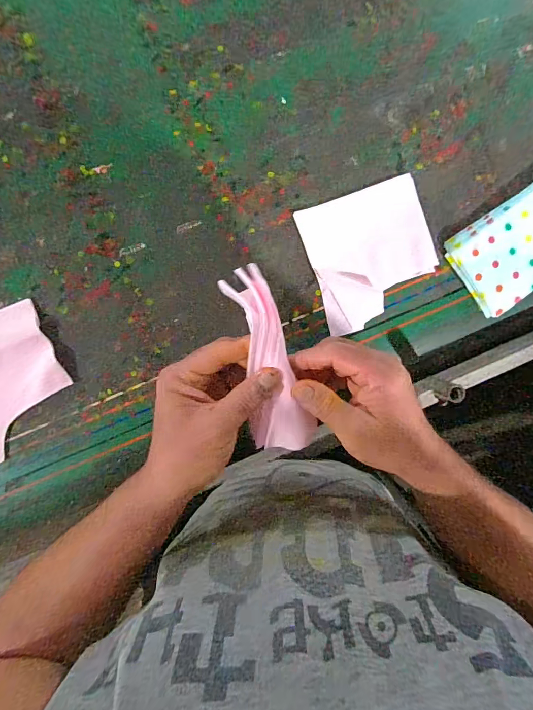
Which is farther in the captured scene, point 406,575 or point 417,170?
point 417,170

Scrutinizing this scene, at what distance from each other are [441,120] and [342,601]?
0.569m

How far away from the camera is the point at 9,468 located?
0.470m

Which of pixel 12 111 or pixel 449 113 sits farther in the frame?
pixel 449 113

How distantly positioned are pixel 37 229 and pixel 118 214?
0.099m

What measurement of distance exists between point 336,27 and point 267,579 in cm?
63.3

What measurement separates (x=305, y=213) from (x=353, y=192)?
2.82 inches

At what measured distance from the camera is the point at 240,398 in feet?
0.935

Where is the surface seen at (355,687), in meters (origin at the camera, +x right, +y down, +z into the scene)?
(0.049, 0.183, 0.206)

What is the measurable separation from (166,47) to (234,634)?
616mm

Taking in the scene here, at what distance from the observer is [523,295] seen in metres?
0.497

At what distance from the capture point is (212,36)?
0.475 meters

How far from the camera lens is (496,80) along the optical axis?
0.507 meters

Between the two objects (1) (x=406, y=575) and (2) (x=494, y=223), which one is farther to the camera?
(2) (x=494, y=223)

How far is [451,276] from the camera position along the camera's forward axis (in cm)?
49.6

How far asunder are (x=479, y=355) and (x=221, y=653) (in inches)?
18.95

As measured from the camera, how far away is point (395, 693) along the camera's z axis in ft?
0.662

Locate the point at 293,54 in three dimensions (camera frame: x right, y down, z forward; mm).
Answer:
(34, -385, 480)

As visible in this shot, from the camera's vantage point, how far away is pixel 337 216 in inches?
19.40

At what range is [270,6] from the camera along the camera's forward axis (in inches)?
18.87

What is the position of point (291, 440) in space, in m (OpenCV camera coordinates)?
(0.022, 0.074, 0.324)
